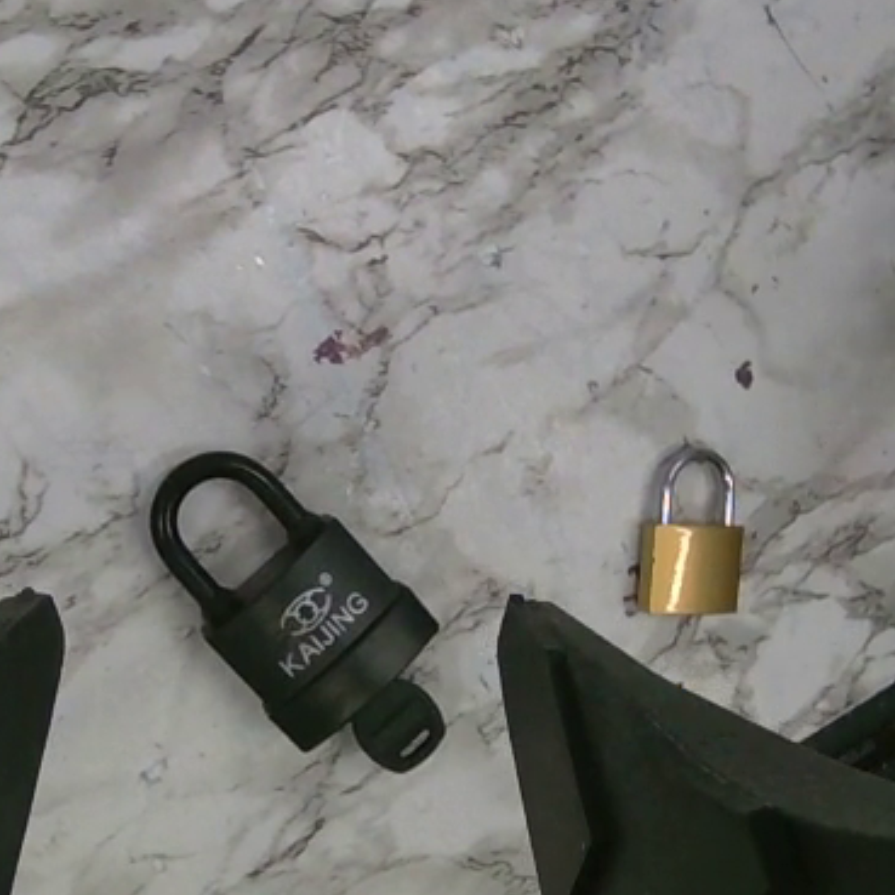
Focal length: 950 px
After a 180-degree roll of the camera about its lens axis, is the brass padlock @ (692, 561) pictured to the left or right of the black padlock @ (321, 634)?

Left

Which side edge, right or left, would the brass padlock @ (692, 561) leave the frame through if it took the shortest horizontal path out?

Right

